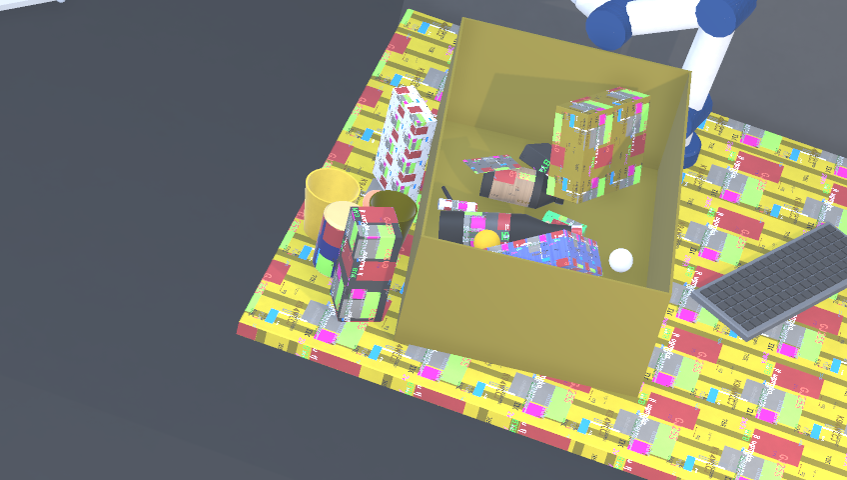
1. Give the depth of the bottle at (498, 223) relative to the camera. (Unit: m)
Around 5.32 m.
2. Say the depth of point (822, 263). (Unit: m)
Around 5.58 m.
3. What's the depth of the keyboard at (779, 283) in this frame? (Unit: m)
Looks like 5.51 m.
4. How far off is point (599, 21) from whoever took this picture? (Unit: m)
The depth is 5.57 m.
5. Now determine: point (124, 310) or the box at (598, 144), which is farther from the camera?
Point (124, 310), it's more distant.
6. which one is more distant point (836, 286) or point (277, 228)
I think point (277, 228).
